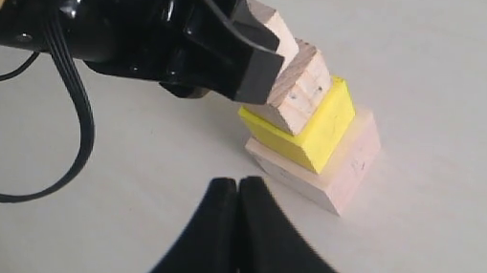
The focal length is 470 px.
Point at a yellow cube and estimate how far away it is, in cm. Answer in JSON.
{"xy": [311, 148], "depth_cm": 35.0}
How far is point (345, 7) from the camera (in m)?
0.551
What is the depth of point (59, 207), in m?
0.552
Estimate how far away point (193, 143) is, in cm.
53.1
